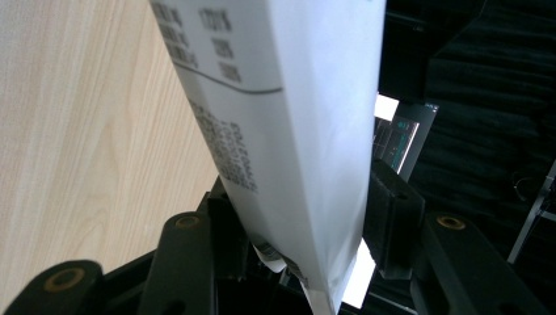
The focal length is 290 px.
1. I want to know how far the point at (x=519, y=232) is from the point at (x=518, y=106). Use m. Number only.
0.80
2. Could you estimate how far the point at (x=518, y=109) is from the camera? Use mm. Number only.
1811
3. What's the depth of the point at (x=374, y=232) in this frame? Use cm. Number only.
8
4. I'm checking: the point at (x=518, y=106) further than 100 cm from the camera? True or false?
true
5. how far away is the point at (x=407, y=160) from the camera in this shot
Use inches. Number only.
72
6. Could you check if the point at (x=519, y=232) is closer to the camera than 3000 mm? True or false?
true
